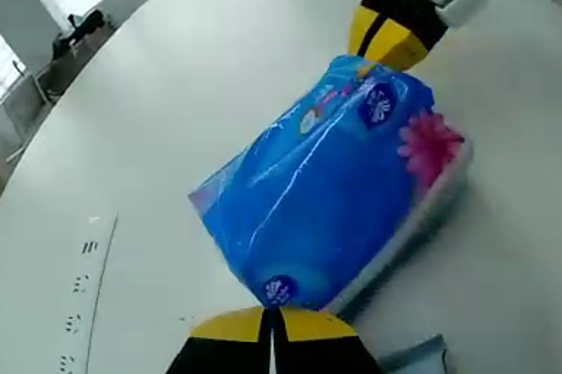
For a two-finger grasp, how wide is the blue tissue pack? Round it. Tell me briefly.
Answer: The blue tissue pack measures 8 cm across.
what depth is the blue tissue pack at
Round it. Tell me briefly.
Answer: The distance between the lens and the blue tissue pack is 12 cm.
